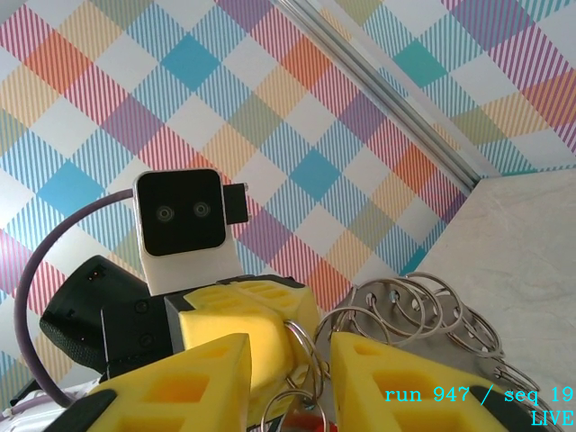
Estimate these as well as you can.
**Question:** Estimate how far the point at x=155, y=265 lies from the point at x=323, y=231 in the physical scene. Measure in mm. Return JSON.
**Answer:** {"estimate_mm": 635}

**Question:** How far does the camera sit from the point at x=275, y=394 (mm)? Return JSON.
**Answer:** {"estimate_mm": 105}

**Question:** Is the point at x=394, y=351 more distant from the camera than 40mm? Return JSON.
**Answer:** {"estimate": true}

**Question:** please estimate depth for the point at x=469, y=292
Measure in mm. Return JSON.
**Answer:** {"estimate_mm": 599}

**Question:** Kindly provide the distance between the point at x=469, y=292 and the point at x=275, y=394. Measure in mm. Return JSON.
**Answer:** {"estimate_mm": 593}

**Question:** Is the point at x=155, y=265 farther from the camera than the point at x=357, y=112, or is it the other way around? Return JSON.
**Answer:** {"estimate": "point at x=357, y=112"}

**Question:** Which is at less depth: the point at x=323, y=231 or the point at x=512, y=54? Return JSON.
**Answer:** {"estimate": "point at x=512, y=54"}

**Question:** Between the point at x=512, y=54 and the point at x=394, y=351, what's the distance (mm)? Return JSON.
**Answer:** {"estimate_mm": 629}

